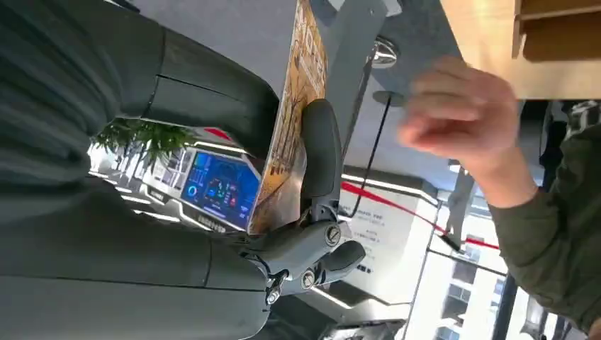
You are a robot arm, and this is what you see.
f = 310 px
Order the point at (343, 55) and the point at (282, 16) by distance to the camera: which is closest?
=> The point at (343, 55).
For the point at (409, 28) and the point at (256, 24), whose distance to the camera is larger?
=> The point at (256, 24).
Estimate how far from the lens the point at (234, 20) is. No need to be exact.
=> 2.1 meters.
How far is the point at (256, 24) to the point at (343, 55)? No need to be exact.
=> 1.0 meters.
Compared with the point at (283, 32), is the point at (365, 37) closer to the camera? Write 1 for yes and 0 for no.
=> 1
